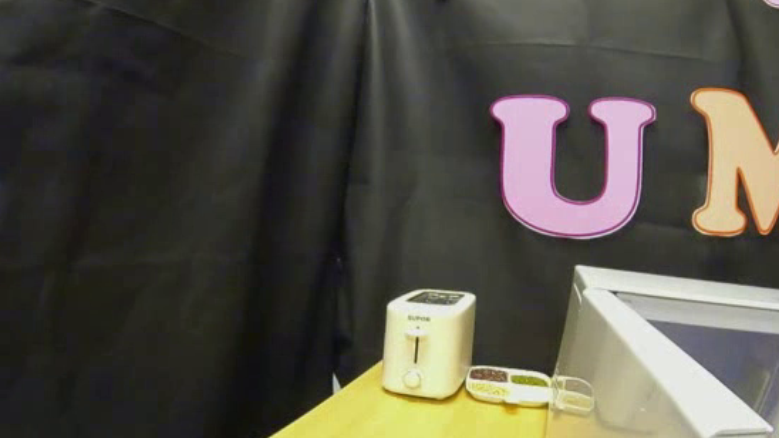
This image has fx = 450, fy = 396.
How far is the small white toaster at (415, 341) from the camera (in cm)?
70.1
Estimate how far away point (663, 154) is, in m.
0.63
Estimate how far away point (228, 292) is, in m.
0.66
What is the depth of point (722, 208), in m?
0.57
